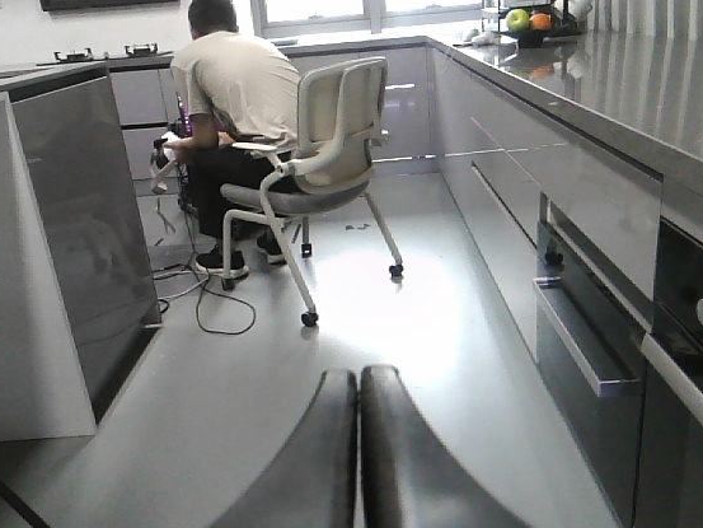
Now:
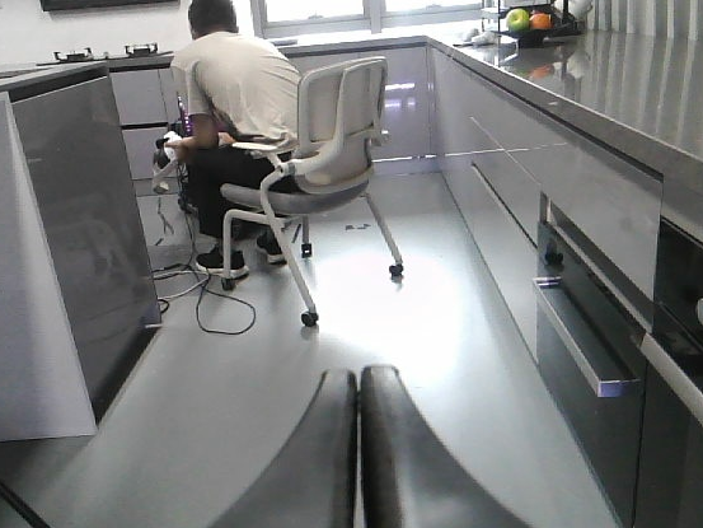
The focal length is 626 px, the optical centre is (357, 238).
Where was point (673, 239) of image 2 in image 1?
[673, 239]
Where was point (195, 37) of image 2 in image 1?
[195, 37]
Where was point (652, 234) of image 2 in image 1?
[652, 234]
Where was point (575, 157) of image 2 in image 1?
[575, 157]
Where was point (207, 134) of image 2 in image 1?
[207, 134]
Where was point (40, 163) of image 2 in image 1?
[40, 163]
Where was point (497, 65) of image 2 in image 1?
[497, 65]
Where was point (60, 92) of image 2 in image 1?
[60, 92]
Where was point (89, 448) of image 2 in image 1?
[89, 448]
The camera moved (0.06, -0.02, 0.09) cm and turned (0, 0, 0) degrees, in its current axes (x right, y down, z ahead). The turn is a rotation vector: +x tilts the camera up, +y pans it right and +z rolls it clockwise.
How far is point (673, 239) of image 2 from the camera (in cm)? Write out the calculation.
Same point in image 1: (673, 239)
Lens distortion: small
Without the rotation = (673, 239) rotated by (0, 0, 0) degrees = (673, 239)
Parallax in x = 673 − 673 = 0 px, too small to triangulate
Depth by eye ≈ 79.4 cm
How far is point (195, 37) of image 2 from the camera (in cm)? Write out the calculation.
Same point in image 1: (195, 37)
Lens distortion: small
Without the rotation = (195, 37) rotated by (0, 0, 0) degrees = (195, 37)
Parallax in x = 195 − 195 = 0 px, too small to triangulate
Depth by eye ≈ 244.5 cm
